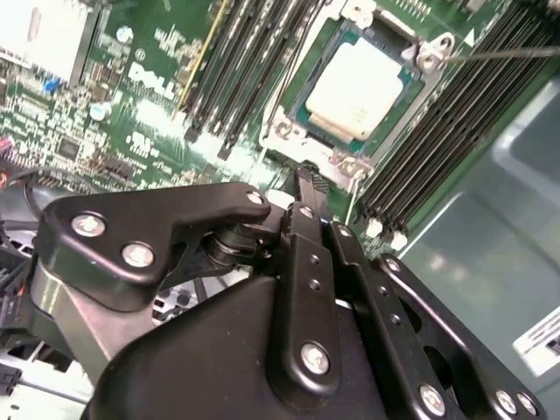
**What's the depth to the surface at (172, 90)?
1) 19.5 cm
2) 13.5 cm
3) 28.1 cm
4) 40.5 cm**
1

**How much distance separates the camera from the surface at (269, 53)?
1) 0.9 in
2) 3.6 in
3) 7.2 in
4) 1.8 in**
3

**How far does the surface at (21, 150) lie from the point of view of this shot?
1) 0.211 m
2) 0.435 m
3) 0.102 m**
1

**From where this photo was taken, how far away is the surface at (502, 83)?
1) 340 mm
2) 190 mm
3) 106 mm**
2

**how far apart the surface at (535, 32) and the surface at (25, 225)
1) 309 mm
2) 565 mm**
1

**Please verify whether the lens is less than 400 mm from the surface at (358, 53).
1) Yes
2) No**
1

